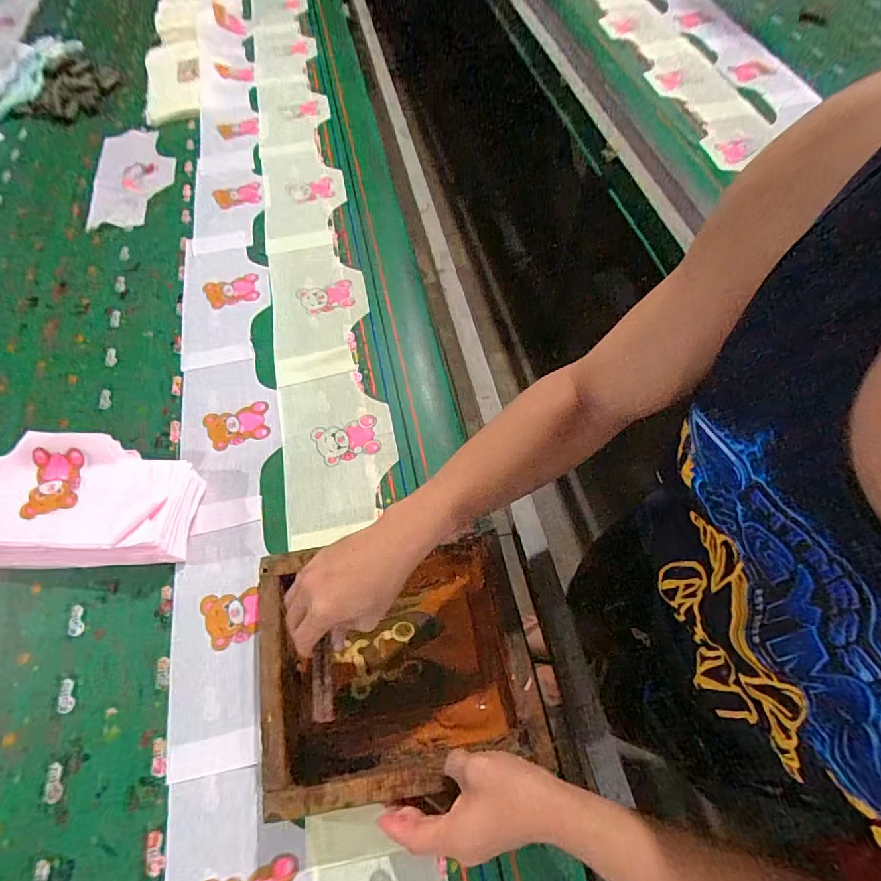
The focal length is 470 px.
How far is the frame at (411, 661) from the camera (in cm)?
48.9
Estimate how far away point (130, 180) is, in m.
0.897
